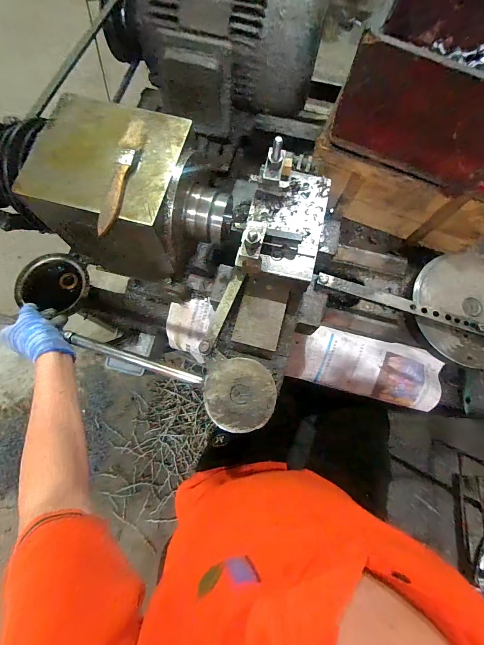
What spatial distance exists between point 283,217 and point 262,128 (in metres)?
0.446

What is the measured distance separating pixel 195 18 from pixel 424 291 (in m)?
0.568

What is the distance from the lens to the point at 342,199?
0.605m

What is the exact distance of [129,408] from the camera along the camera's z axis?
1.274 metres

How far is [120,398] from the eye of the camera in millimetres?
1280

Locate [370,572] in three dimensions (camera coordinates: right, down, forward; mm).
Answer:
(97, 190, 225)

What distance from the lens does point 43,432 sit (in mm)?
351

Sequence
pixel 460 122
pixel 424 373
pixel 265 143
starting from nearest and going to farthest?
pixel 460 122
pixel 424 373
pixel 265 143

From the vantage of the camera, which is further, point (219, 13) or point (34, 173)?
point (219, 13)

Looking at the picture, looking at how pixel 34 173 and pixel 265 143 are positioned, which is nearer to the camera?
pixel 34 173

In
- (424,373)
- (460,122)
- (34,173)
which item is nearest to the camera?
(34,173)

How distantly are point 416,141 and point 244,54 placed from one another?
12.20 inches

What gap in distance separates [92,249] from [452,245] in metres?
0.710

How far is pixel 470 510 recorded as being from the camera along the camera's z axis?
0.613 metres

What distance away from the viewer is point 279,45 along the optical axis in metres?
0.476

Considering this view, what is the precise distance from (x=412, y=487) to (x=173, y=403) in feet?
3.428

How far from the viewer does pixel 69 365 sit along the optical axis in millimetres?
430

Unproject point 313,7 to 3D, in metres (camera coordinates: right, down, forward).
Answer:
(0.110, -0.484, 0.457)

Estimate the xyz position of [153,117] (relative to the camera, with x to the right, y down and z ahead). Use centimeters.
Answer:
(-10.8, -25.1, 36.3)

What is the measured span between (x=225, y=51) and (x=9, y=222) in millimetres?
431

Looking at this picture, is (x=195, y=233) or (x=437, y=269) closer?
(x=195, y=233)

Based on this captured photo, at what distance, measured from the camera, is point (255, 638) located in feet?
0.483

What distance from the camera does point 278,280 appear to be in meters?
0.462
